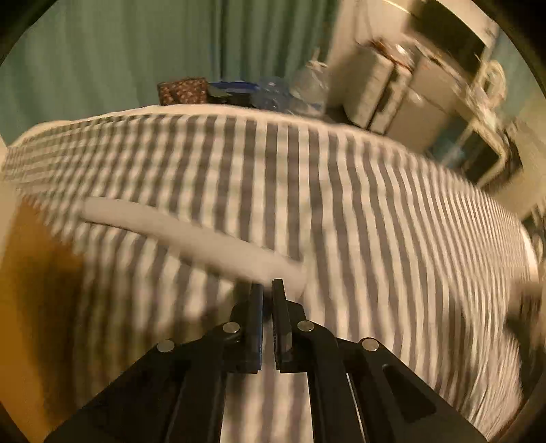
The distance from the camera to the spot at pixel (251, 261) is 0.11 meters.
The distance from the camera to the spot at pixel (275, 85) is 1.06 meters.
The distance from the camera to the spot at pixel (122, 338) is 0.09 meters.
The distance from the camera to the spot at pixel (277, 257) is 0.12 meters.
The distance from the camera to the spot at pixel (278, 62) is 1.22 meters.
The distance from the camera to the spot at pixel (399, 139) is 1.19 meters.
